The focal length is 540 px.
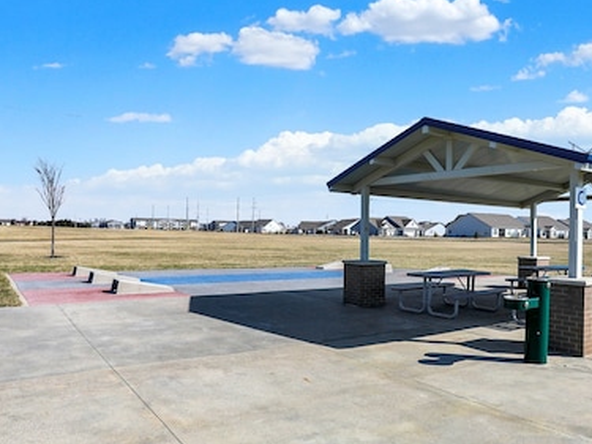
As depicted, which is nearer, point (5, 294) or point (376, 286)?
point (376, 286)

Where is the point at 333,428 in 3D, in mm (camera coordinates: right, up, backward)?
(346, -1830, -4724)

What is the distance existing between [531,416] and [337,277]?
574 inches

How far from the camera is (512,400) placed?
5.34 m

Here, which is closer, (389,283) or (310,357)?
(310,357)

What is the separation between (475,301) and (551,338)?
16.0ft

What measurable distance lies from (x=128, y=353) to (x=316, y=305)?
202 inches

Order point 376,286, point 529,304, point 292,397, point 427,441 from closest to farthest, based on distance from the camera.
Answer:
1. point 427,441
2. point 292,397
3. point 529,304
4. point 376,286

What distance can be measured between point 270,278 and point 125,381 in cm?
1214

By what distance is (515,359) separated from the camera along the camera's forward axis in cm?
708

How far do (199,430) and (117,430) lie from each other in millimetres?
711

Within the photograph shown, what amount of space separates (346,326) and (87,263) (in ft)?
70.1

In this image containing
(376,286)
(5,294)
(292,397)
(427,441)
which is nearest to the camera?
(427,441)

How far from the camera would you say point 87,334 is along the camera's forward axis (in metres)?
9.27

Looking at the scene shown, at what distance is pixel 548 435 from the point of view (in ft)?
14.3

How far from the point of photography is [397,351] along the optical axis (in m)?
7.62

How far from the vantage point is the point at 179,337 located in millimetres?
8922

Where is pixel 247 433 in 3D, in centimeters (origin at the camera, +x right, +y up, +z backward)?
(-40, -183, -471)

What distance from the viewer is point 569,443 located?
4.18 meters

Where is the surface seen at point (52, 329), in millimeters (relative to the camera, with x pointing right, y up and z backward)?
(-4037, -1823, -9675)

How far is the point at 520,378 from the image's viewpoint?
20.2ft

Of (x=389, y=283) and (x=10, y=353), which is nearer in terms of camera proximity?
(x=10, y=353)

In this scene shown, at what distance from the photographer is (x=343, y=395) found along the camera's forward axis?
18.5ft
